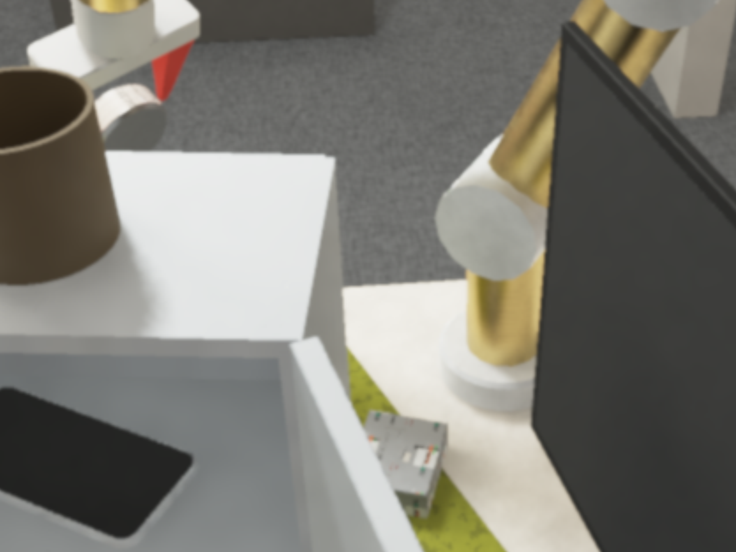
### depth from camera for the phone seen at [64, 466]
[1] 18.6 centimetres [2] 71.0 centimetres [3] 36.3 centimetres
[2] 71.0 centimetres

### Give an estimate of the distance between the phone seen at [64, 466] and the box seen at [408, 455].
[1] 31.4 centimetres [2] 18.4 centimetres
[1] 31.4 centimetres

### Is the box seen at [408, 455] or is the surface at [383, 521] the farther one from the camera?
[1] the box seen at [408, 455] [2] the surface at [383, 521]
[1] the box seen at [408, 455]

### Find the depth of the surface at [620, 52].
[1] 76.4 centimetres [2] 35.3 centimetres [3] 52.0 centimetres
[1] 76.4 centimetres

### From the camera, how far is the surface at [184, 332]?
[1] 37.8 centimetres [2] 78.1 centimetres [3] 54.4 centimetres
[3] 54.4 centimetres

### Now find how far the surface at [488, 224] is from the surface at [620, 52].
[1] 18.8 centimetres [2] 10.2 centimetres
[1] 18.8 centimetres

